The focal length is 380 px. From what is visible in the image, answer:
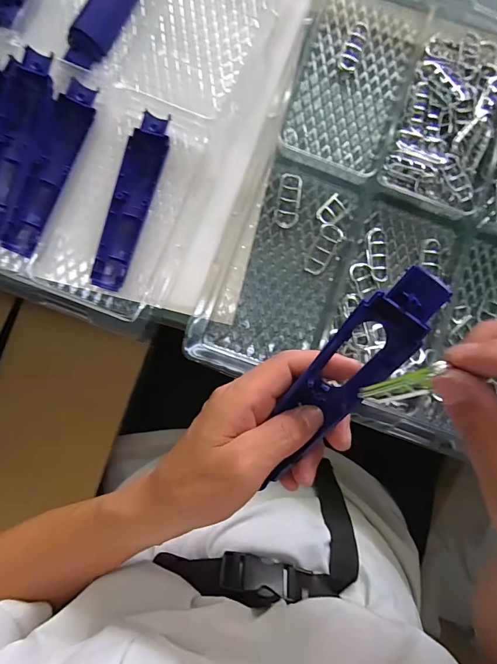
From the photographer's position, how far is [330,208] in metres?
0.374

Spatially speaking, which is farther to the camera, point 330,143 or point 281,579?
point 330,143

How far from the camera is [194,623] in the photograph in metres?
0.263

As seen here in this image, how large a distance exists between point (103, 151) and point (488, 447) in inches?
15.15

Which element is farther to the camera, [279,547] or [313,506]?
[313,506]

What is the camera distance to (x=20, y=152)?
35.0 cm

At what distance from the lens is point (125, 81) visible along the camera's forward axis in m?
0.373

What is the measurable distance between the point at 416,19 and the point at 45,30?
1.233 feet

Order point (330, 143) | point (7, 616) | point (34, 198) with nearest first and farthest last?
point (7, 616)
point (34, 198)
point (330, 143)

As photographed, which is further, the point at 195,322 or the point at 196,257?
the point at 196,257

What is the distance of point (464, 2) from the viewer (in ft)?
1.271

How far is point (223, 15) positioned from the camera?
0.390 meters

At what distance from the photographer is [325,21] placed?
15.65 inches

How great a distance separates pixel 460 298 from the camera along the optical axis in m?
0.384

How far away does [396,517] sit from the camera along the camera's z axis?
0.473 metres

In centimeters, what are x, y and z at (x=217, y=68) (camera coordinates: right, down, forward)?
(-3.0, -26.1, 38.0)

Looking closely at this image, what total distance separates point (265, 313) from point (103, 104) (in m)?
0.251

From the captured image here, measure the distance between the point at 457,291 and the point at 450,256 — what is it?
0.037 m

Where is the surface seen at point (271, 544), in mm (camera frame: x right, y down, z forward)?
(20, 179, 325)

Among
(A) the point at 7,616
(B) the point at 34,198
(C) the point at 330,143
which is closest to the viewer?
(A) the point at 7,616

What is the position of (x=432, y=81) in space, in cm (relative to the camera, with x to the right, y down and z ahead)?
(18.6, -25.3, 38.8)

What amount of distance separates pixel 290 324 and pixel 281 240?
0.082 m

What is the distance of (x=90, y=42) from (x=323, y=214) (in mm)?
279
